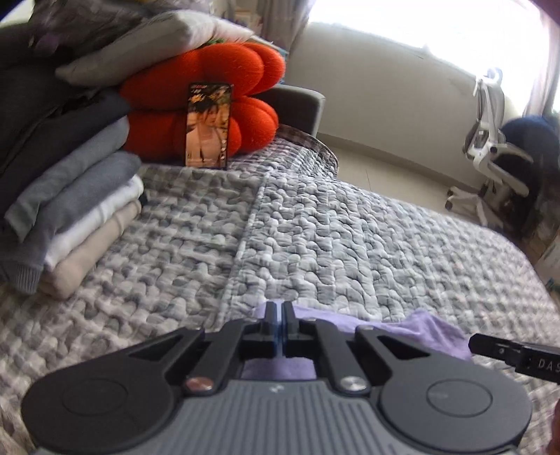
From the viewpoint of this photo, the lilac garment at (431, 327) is 19.0 cm away.
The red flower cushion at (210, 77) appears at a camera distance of 36.6 cm.
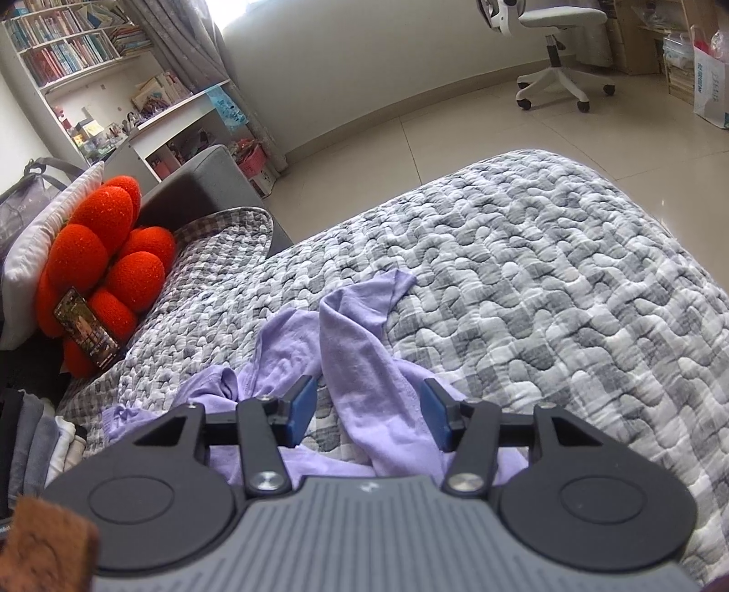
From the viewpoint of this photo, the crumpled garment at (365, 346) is 19.8 cm away.
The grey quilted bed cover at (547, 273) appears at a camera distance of 19.4 cm.
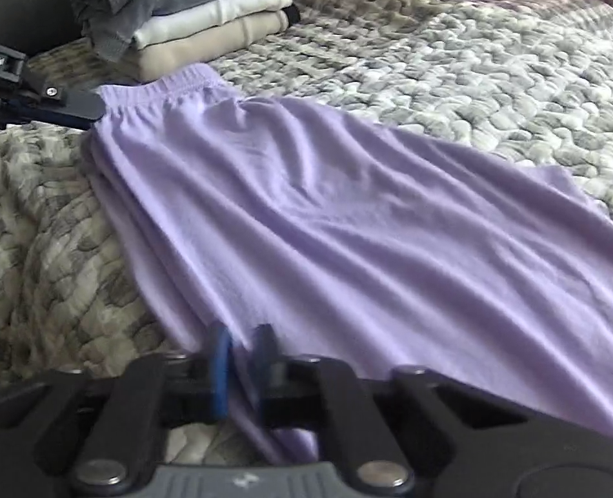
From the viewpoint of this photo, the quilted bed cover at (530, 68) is 28.8 cm away.
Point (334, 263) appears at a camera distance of 15.7 cm.
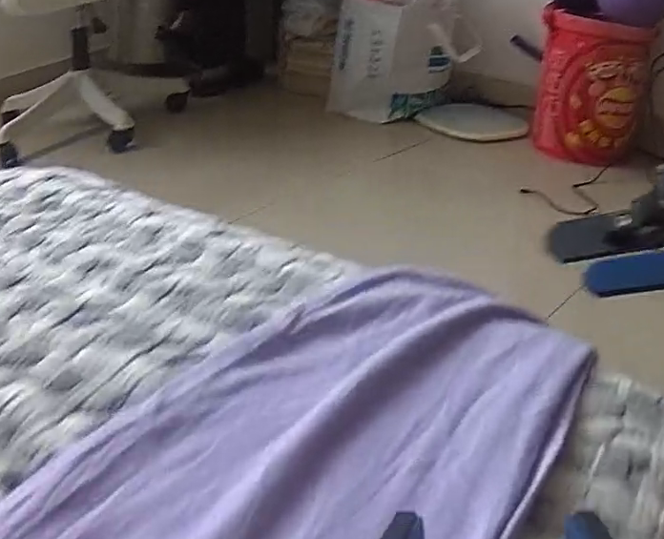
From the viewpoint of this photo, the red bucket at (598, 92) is 139.1 cm away.
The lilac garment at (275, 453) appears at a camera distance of 20.5 cm.
